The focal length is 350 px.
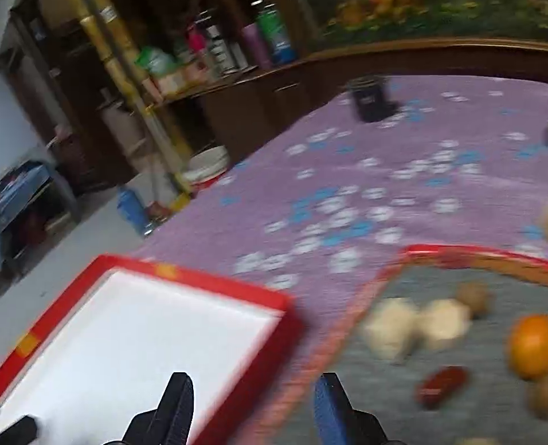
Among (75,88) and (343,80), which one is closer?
(343,80)

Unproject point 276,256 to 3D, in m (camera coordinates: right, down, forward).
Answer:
(0.002, 0.031, 0.316)

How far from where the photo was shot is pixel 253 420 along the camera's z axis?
0.183 meters

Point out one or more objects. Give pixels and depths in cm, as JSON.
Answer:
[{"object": "tray", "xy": [200, 277], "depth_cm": 27.7}]

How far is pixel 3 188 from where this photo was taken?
3.238 m

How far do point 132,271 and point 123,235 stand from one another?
7.766ft

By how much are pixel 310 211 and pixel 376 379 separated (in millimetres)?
206

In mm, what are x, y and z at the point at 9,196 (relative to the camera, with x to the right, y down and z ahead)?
(-2567, -403, 2782)

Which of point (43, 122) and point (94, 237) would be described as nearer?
point (94, 237)

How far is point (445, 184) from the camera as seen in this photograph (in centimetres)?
32.0

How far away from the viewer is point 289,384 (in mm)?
196

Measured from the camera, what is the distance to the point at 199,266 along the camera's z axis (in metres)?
0.347

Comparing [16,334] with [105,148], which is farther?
[105,148]

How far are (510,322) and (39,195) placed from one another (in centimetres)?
391.8

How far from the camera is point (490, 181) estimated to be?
29.9 centimetres

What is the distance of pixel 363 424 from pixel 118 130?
412.4 centimetres

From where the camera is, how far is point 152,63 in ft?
5.974

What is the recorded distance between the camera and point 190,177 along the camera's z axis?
209.2 cm
